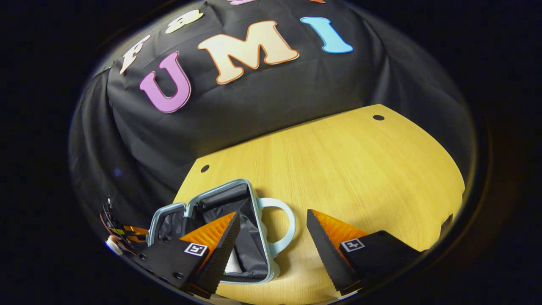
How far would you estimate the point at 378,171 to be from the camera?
0.295 metres

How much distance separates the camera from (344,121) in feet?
1.776

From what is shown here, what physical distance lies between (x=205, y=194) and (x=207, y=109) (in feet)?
1.345

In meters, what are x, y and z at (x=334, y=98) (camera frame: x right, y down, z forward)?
(0.300, -0.320, 0.544)

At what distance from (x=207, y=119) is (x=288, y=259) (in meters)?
0.655

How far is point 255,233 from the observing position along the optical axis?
0.844ft

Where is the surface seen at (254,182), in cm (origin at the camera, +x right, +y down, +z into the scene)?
(-5.8, 9.4, 44.4)

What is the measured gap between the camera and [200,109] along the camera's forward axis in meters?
0.511

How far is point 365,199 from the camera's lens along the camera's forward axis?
0.850ft

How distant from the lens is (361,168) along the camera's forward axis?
33.0 cm

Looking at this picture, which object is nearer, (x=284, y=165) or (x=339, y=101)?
(x=284, y=165)

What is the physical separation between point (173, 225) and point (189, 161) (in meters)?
0.471

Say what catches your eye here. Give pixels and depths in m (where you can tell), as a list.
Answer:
- yellow table (360,169): 0.329 m
- white tube (232,267)
- pale blue suitcase (247,248): 0.242 m

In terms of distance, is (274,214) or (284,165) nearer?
(274,214)

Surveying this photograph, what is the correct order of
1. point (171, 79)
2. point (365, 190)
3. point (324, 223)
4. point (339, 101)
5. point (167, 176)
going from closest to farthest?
1. point (324, 223)
2. point (365, 190)
3. point (171, 79)
4. point (339, 101)
5. point (167, 176)

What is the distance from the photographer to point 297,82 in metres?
0.488

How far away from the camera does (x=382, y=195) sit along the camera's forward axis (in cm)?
23.9

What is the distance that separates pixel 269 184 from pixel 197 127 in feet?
1.510
